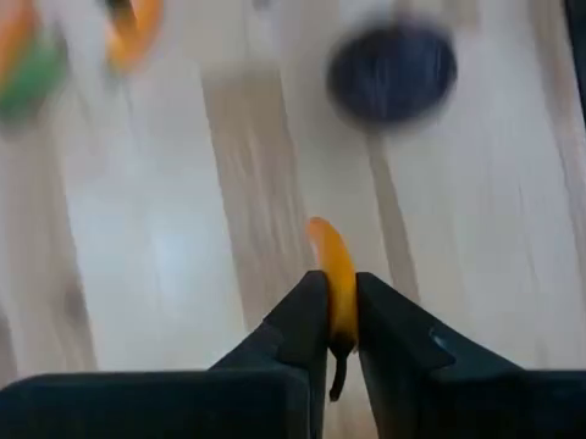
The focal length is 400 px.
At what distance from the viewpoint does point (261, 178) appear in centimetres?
23.4

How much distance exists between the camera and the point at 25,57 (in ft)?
0.734

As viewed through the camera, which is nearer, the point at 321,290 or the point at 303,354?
the point at 303,354

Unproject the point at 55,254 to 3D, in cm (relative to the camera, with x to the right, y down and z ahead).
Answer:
(-13.5, 2.0, 22.8)

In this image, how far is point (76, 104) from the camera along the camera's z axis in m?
0.230

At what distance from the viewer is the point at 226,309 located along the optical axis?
23.1 cm

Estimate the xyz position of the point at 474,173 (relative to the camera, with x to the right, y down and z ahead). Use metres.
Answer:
(0.112, -0.028, 0.240)

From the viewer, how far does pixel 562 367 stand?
238mm

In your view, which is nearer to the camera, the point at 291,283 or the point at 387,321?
the point at 387,321

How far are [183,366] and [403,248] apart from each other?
147 millimetres

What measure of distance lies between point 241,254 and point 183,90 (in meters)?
0.101

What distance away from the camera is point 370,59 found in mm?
188

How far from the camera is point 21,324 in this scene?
0.740 feet

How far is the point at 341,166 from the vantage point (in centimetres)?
23.6

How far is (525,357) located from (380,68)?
19.4 centimetres

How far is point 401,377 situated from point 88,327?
0.211 m

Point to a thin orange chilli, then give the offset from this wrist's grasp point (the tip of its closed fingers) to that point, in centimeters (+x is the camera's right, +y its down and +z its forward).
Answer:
(333, 271), offset (-0.2, -0.6, -0.1)

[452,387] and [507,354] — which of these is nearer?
[452,387]
